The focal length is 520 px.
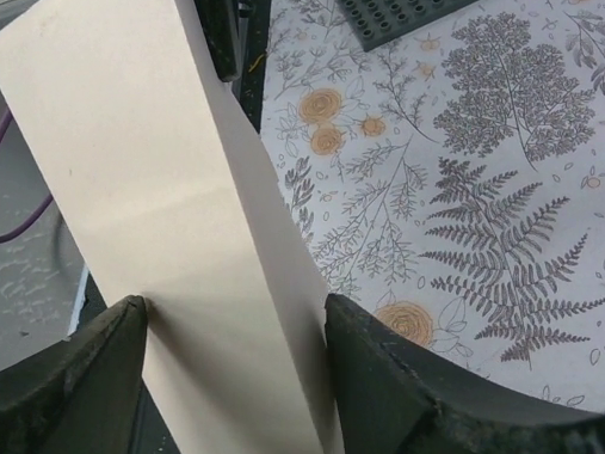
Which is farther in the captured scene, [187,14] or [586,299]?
[586,299]

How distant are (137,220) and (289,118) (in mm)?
348

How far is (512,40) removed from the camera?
443 millimetres

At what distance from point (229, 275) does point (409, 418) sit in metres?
0.064

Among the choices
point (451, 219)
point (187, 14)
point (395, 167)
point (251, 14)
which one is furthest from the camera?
point (251, 14)

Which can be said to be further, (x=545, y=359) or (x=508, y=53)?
(x=508, y=53)

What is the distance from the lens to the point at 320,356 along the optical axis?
0.146 m

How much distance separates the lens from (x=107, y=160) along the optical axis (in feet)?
0.437

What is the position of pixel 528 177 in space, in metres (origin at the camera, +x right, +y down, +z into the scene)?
(0.155, -0.034, 0.381)

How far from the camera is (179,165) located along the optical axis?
0.127 metres

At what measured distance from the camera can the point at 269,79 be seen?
0.501 metres

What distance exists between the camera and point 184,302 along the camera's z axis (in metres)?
0.136

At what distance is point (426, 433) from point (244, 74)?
0.484 meters

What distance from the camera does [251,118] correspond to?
482 mm

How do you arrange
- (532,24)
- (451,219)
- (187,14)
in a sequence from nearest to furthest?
(187,14) → (451,219) → (532,24)

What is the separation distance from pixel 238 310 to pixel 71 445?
0.058 meters

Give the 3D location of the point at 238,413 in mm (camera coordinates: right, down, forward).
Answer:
(-18, 52, 140)

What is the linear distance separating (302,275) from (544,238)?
257 mm

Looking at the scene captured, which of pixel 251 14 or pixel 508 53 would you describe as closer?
pixel 508 53

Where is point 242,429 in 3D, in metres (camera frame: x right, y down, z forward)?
(-0.017, 0.056, 0.141)

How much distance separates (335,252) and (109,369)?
296 millimetres

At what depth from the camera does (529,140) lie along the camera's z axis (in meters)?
0.394

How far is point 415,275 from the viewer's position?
0.367 m
